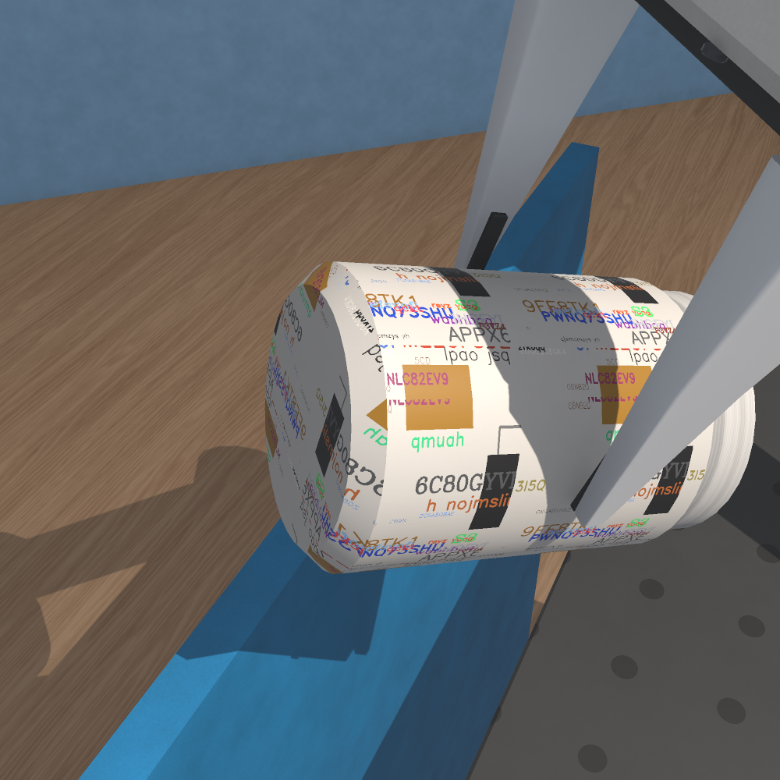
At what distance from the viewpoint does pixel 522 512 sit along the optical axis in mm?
211

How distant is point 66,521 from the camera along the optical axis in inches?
60.53

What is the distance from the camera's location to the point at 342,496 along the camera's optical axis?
0.20m

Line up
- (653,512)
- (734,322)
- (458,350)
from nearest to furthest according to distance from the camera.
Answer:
(734,322) → (458,350) → (653,512)

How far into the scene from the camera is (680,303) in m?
0.25

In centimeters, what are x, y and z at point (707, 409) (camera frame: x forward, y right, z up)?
(17.9, 6.5, -0.4)

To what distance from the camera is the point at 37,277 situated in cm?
211.0

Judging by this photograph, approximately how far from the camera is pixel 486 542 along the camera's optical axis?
216 millimetres

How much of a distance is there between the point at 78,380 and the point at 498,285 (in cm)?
173.8

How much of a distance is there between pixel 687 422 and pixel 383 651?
0.34 m

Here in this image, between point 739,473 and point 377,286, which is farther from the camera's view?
point 739,473

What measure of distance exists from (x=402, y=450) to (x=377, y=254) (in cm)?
198.6

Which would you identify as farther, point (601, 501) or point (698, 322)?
point (601, 501)

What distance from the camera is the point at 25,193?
2370 mm

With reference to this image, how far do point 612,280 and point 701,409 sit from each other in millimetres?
75

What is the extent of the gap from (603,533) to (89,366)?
176.8cm

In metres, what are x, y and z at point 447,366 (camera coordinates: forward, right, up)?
(0.197, 0.013, 0.005)

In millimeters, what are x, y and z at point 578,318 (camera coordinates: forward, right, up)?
(219, 47, 18)

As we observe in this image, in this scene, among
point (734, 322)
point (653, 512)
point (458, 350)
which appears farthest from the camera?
point (653, 512)

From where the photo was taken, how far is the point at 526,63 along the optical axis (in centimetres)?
21.5

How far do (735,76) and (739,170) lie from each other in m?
2.49

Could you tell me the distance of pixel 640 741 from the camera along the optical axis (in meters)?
0.41

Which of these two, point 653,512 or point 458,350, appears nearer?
point 458,350
